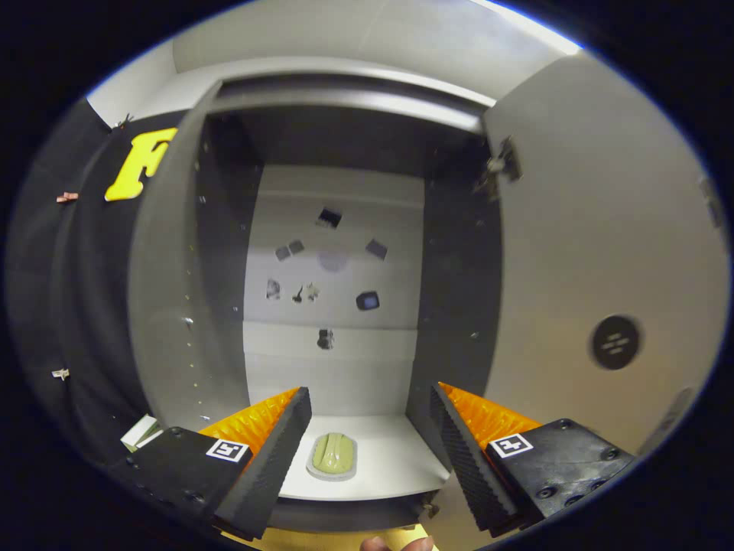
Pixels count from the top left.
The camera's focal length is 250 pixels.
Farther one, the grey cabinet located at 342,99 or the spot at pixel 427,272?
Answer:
spot at pixel 427,272
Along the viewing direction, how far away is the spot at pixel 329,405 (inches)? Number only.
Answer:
18
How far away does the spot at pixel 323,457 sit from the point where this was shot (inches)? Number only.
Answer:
11
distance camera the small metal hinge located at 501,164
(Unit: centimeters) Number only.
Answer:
23
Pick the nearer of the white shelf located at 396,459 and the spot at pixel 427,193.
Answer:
white shelf located at 396,459
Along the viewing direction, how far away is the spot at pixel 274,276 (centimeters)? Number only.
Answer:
46
